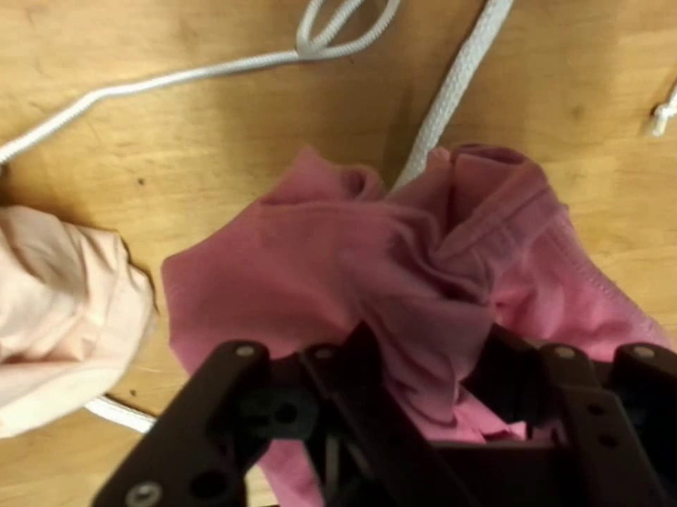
**Report the depth value at the surface at [556, 154]. Measure in centimetres. Answer in a sentence.**
The estimated depth of the surface at [556, 154] from the camera is 35.6 centimeters.

**What depth would a depth sensor at the camera report for the peach cloth at [25, 296] (centimetres)? Answer in a sentence.**
Relative to the camera, the peach cloth at [25, 296] sits at a depth of 25.4 centimeters.

**Need depth of the pink cloth at [280, 260] from the camera. Measure in centimetres. Answer in a sentence.**
The range from the camera to the pink cloth at [280, 260] is 15.4 centimeters.

